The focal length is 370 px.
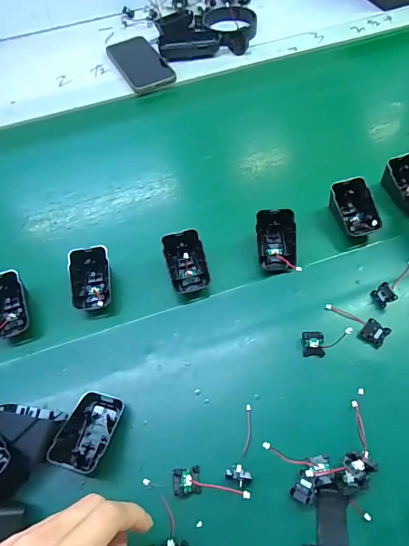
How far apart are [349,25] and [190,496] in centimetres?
79.3

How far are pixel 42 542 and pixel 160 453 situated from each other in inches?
5.56

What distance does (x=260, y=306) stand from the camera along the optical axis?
0.408m

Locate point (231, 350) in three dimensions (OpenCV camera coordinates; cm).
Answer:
(2.8, 8.0, 38.0)

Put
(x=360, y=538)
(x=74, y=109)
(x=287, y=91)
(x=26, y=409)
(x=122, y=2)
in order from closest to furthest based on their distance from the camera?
(x=360, y=538) < (x=26, y=409) < (x=74, y=109) < (x=122, y=2) < (x=287, y=91)

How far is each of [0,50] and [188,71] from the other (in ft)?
1.260

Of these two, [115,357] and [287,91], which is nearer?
[115,357]

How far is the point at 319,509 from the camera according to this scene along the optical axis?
1.032 ft

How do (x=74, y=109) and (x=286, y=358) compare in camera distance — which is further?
(x=74, y=109)

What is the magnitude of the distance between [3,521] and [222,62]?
698 mm

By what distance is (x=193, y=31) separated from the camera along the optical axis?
0.695 m

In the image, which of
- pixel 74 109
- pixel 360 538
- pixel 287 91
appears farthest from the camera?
pixel 287 91

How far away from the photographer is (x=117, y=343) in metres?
0.397

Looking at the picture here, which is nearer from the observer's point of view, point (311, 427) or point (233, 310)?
point (311, 427)

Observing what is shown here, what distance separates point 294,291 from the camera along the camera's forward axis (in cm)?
41.8

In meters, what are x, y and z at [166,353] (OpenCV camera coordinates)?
(-0.039, 0.083, 0.386)

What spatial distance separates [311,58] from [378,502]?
0.890 m

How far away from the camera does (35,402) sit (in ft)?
1.219

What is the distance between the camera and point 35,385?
387mm

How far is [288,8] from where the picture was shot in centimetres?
76.5

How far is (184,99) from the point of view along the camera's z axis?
840 millimetres

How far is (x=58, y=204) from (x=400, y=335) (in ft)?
1.482

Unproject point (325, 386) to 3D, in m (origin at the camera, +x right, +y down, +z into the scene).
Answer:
(0.118, 0.111, 0.362)
